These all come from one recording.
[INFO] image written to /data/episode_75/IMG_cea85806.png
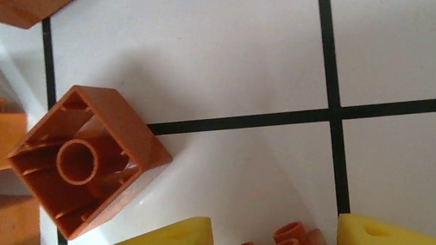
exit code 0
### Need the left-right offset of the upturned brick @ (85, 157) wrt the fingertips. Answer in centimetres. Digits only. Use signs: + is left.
+5.9

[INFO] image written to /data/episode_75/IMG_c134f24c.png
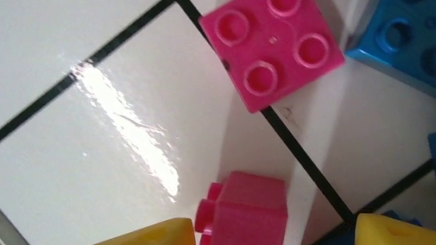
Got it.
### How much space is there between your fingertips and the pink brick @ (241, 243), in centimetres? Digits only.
1.0

